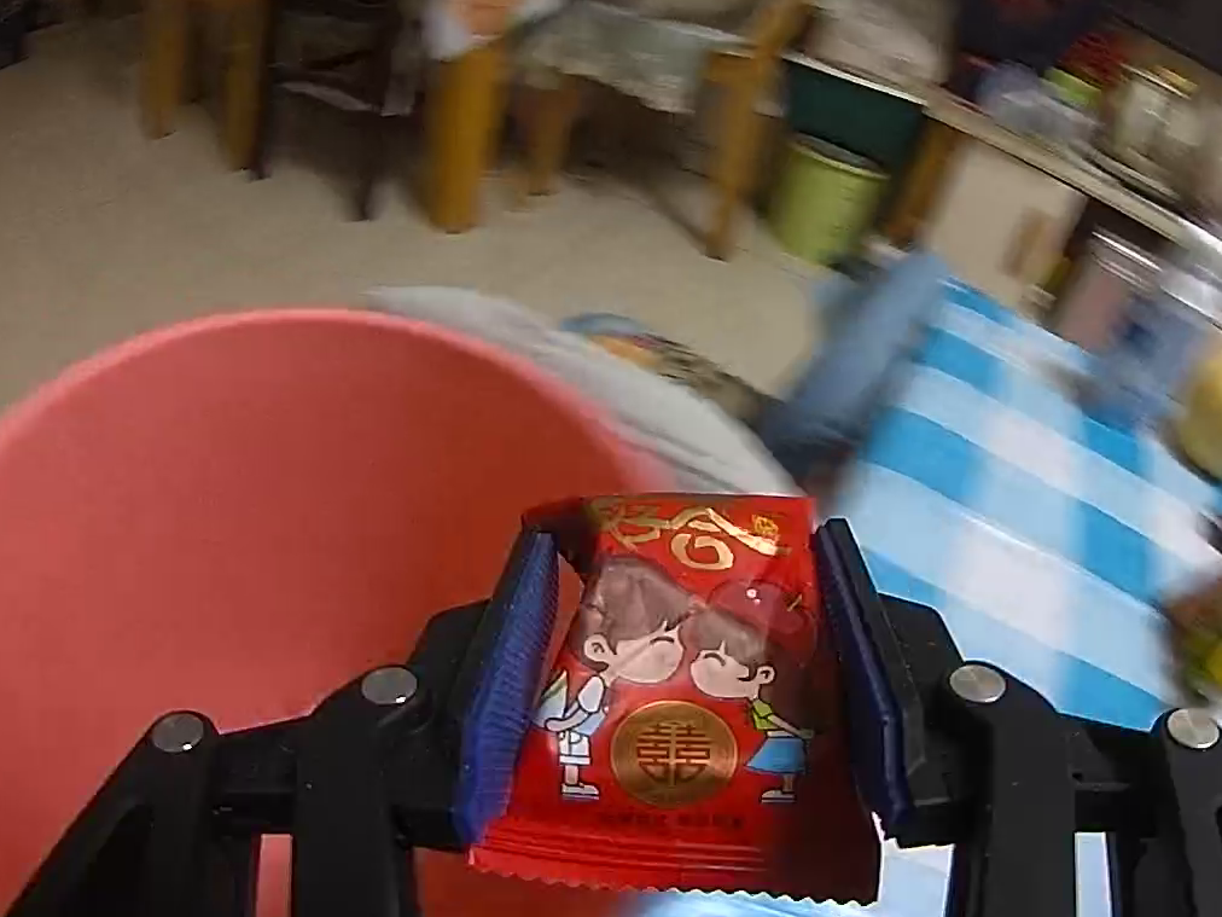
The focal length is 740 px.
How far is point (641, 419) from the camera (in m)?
0.29
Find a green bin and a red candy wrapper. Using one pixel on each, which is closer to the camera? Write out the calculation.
Green bin: at (826, 191), depth: about 152.6 cm
Red candy wrapper: at (685, 753), depth: about 8.6 cm
Comparison: 8.6 < 152.6
Closer to the camera: red candy wrapper
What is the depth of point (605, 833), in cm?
7.8
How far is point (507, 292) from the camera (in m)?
1.22
